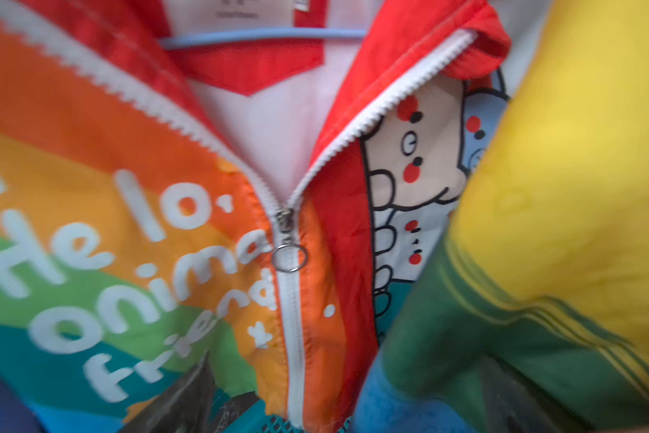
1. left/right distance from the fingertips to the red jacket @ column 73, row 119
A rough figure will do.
That's 4 inches left.
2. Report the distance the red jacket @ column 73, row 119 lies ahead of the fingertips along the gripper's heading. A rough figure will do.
That'd be 1 inch.
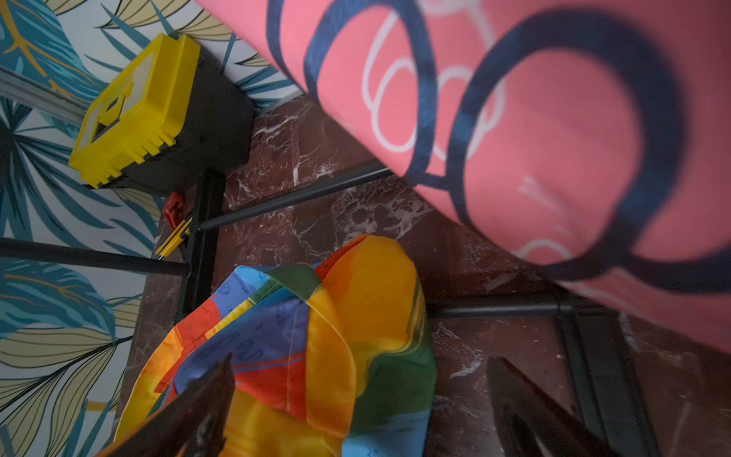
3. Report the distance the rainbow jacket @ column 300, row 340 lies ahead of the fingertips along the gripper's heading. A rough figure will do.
That'd be 1 inch.
